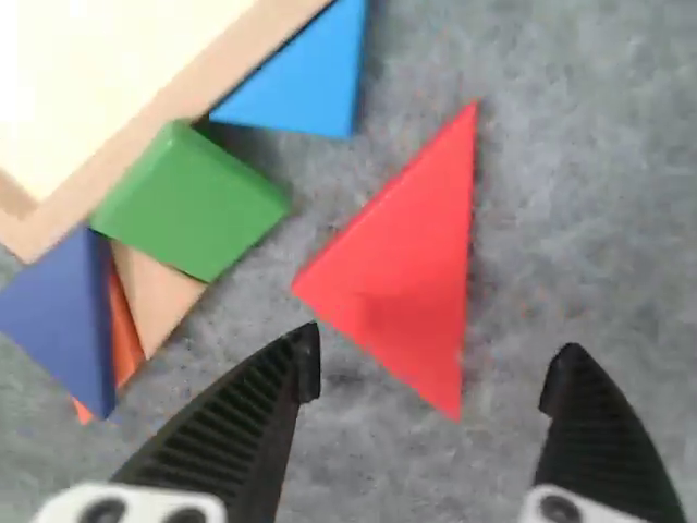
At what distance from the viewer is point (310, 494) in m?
0.191

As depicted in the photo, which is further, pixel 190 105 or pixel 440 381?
pixel 440 381

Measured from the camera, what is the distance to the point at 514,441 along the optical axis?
0.175 m

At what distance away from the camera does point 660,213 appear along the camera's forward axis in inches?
5.31

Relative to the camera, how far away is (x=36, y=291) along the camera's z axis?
0.136 meters

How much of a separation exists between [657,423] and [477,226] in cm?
10.0

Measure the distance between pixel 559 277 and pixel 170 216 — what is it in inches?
4.33

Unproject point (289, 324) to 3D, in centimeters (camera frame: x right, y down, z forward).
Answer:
(-1.7, 2.1, 15.6)

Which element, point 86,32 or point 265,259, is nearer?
point 86,32

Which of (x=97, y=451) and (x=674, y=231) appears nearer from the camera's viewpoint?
(x=674, y=231)

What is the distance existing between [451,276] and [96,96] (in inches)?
4.05

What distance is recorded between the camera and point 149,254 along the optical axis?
13.3 cm

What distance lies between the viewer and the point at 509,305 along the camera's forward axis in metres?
0.150

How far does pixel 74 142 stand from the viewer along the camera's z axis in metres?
0.128

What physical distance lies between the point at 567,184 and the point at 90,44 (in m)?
0.124

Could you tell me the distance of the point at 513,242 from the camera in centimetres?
14.0

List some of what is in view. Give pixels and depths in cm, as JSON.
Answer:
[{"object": "dark blue triangle", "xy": [56, 311], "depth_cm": 14.0}, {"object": "red triangle", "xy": [407, 274], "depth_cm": 13.9}, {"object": "green square", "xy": [185, 201], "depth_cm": 12.4}]

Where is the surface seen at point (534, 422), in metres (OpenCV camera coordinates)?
(0.066, 0.057, 0.171)
